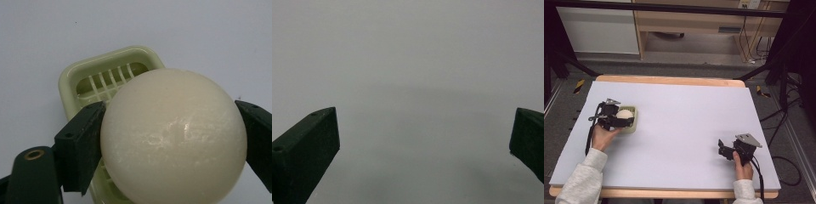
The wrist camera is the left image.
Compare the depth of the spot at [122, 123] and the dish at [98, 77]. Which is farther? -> dish at [98, 77]
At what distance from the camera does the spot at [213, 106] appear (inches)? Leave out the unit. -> 2.9
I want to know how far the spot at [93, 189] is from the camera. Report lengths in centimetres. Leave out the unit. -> 11.3
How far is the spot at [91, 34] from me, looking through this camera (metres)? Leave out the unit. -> 0.211
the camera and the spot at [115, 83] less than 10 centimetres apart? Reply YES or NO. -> NO
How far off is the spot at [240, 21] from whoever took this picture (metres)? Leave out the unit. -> 0.228
